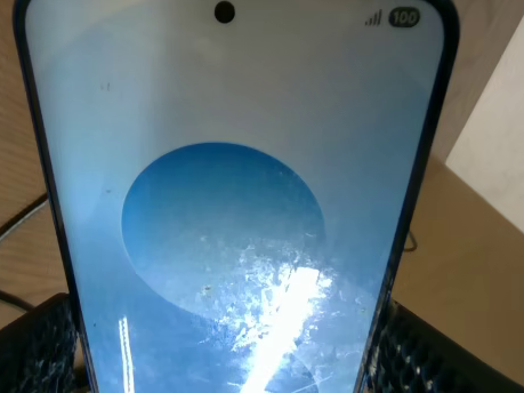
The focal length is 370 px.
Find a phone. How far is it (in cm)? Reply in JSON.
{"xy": [235, 99], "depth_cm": 6.4}
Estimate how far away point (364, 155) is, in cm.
6.8
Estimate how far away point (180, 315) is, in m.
0.085
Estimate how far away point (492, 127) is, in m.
0.652
